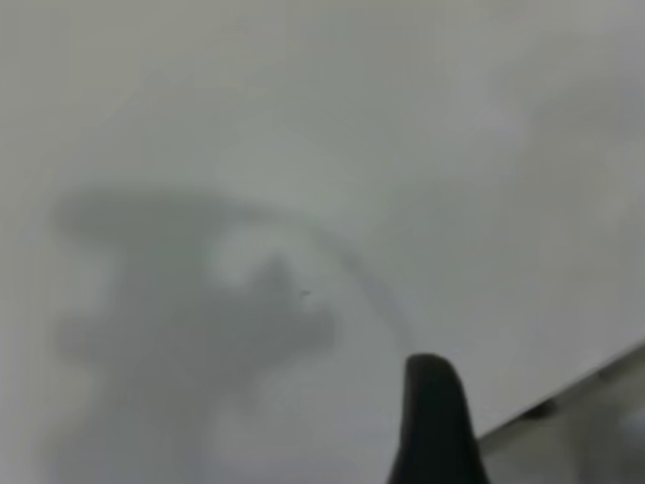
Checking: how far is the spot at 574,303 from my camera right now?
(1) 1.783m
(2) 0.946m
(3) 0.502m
(3)
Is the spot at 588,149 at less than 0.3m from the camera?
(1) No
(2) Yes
(1)
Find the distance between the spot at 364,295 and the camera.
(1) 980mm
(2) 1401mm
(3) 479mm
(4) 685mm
(3)
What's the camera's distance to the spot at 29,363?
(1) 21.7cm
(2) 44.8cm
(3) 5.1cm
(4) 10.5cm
(2)
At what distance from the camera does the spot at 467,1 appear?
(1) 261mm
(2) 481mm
(2)
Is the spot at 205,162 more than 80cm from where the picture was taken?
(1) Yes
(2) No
(2)
